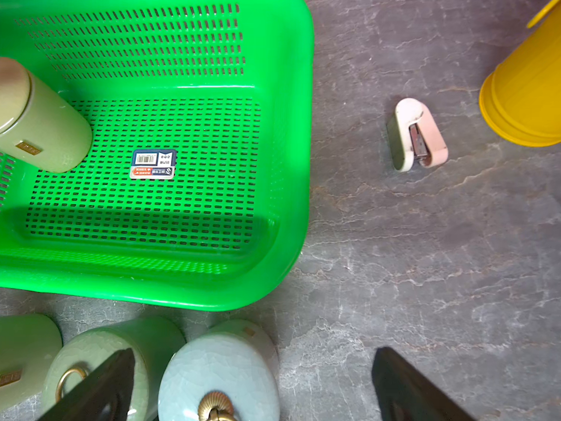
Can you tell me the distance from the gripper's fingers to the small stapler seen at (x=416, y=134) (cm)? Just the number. 26
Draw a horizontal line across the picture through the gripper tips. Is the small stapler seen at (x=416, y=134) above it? yes
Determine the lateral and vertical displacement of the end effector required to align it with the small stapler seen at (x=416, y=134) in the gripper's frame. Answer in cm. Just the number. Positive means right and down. (16, -5)
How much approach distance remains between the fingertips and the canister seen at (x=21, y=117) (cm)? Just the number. 19
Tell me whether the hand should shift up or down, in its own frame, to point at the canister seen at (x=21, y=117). up
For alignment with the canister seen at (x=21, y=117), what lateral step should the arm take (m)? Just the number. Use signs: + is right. -0.22
